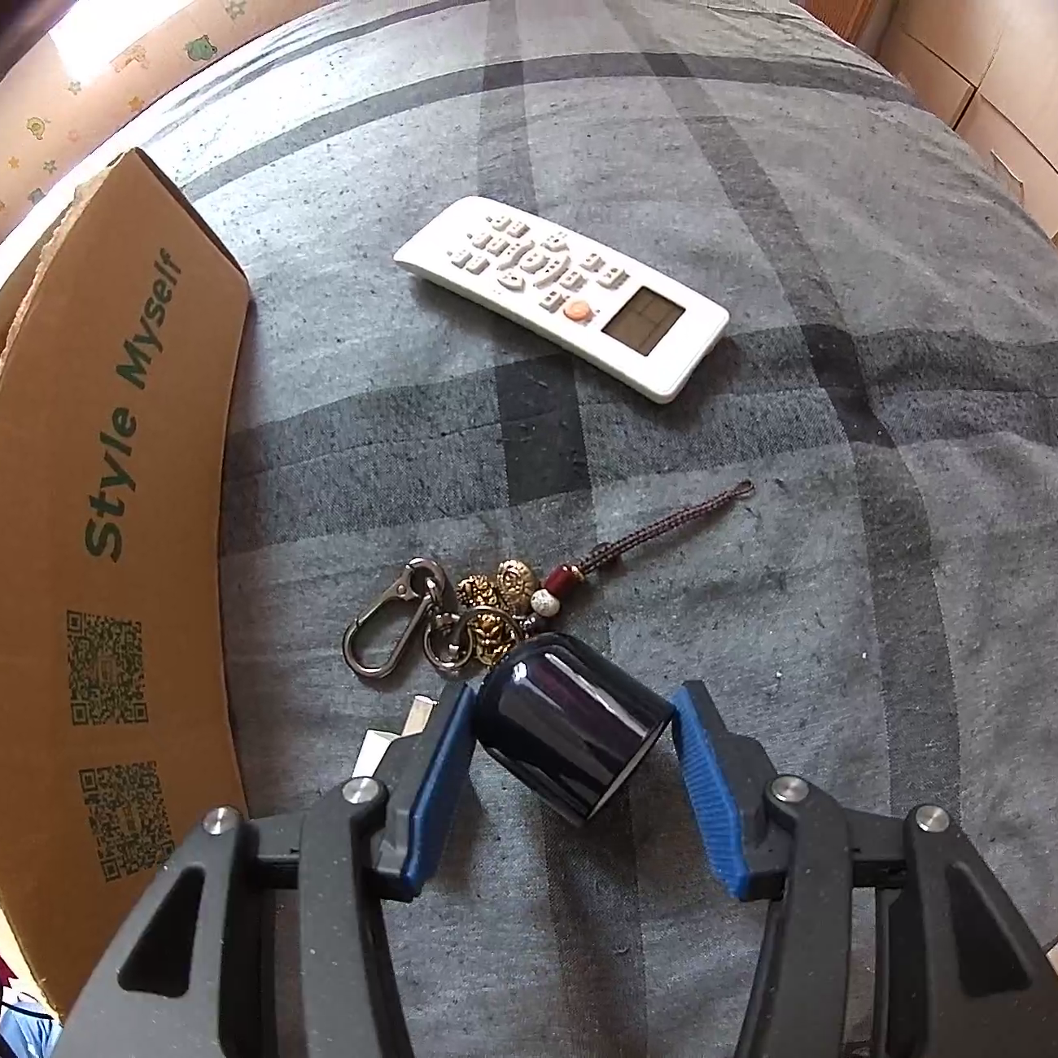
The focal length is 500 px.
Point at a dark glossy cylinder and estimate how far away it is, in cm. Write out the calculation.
Position in the image: (574, 725)
Edges: (494, 665), (633, 773)
Apparent size = sqrt((633 - 494)^2 + (773 - 665)^2) = 176 px
Actual size: about 4.1 cm
Distance from the camera = focal length * actual size / apparent size = 500 * 4.1 / 176 = 11.6 cm
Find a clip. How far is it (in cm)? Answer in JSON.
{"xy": [456, 615], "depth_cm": 15.3}
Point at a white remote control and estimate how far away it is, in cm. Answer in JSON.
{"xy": [561, 294], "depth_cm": 15.9}
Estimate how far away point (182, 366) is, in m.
0.139
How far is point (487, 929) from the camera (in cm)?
13.0
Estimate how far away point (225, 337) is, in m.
0.167
